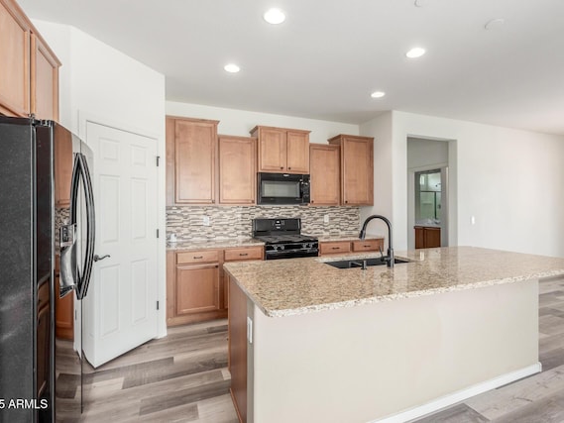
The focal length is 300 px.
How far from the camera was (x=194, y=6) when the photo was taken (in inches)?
82.3

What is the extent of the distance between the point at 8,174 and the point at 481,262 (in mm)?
2755

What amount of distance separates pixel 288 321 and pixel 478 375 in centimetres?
153

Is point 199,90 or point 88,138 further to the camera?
point 199,90

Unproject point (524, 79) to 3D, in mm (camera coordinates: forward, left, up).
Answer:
(3122, -2585, 1403)

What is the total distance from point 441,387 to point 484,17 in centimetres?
256

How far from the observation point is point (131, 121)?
283cm

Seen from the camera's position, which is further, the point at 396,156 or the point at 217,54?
the point at 396,156

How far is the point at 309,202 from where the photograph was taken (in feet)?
14.1

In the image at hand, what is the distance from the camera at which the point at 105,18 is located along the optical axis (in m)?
2.25

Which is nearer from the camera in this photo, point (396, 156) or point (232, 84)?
point (232, 84)

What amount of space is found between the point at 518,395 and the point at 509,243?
3934 millimetres

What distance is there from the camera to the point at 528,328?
2.26 metres

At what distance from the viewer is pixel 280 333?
1.55 metres

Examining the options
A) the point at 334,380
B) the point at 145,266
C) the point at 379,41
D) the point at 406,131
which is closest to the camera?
the point at 334,380

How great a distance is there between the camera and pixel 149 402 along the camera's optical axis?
81.8 inches

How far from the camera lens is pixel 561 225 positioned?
18.5ft

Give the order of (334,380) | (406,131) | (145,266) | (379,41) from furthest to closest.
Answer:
(406,131) > (145,266) > (379,41) > (334,380)

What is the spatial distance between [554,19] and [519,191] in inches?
156

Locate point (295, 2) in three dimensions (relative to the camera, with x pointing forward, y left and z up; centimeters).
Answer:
(201, -9, 139)

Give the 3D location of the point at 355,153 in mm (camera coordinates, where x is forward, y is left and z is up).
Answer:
(4508, -1105, 878)

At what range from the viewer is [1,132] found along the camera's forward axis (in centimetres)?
137

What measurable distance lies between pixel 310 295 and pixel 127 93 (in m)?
2.55
